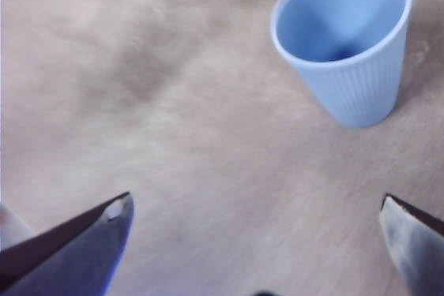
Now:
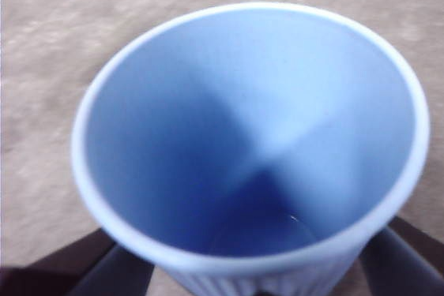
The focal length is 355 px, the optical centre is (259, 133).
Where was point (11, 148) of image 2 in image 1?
[198, 53]
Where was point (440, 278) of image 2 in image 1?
on the gripper
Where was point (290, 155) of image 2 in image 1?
[366, 35]
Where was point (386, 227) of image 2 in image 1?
on the gripper
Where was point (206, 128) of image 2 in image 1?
[322, 24]
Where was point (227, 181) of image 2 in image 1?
[332, 54]
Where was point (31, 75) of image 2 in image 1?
[195, 6]
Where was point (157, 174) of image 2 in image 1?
[303, 46]
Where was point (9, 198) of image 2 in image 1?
[206, 80]
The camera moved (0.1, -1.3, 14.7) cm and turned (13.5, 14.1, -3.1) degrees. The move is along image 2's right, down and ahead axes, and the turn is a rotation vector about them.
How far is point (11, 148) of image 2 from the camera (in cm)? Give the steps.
Match in image 1: (198, 53)
Lens distortion: small
Without the rotation = (198, 53) rotated by (-13.5, -14.1, 3.1) degrees = (107, 130)
Parallax in x = 107 − 11 = 96 px
Pixels from centre = 107 − 259 = -152 px
Depth = (focal length × move right − pixels from centre × move ahead) / parallax = (355 × 0.1 − (-152) × 14.7) / 96 = (35.5 − (-2234.4)) / 96 = 2269.9 / 96 = 23.6 cm
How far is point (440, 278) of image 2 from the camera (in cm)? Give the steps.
Match in image 1: it moves with the camera, so can't triangulate
Depth ≈ 8.0 cm
